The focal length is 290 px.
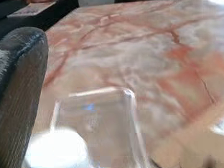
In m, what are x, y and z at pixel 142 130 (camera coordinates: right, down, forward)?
(0.035, 0.052, 0.344)

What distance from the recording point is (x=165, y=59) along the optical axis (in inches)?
19.83

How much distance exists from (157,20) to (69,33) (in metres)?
0.222

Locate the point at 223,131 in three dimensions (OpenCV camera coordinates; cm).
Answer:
(11.3, 4.8, 30.8)

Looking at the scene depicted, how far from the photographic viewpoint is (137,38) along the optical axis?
2.010ft

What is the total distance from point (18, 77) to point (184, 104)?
0.329 metres

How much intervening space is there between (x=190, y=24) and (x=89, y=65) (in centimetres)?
25.7

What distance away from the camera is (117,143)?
1.079 feet

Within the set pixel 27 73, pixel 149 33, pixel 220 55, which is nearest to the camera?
pixel 27 73

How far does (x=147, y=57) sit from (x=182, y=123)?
0.660ft

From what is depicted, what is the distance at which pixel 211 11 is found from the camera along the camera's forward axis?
69.5cm

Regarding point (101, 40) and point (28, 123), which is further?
point (101, 40)

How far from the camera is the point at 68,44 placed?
2.144ft

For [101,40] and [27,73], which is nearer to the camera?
[27,73]

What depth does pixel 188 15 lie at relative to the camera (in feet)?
2.280

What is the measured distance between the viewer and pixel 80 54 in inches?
23.14

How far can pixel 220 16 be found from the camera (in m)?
0.655
